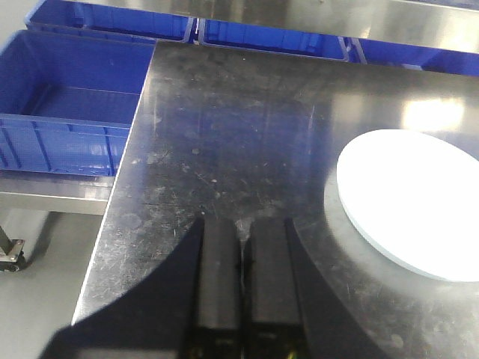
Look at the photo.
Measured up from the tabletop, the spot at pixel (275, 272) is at 202 mm.
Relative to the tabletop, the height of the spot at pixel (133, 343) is 219 mm.
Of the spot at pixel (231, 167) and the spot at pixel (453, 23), the spot at pixel (231, 167) is lower.
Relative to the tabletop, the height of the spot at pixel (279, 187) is 0 mm.
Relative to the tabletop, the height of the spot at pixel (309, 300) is 208 mm.
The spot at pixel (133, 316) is 214 mm above the tabletop.
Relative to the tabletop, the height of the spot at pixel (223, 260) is 197 mm.
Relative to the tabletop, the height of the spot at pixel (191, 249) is 196 mm.
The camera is 283 mm above the tabletop.
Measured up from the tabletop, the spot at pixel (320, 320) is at 212 mm.
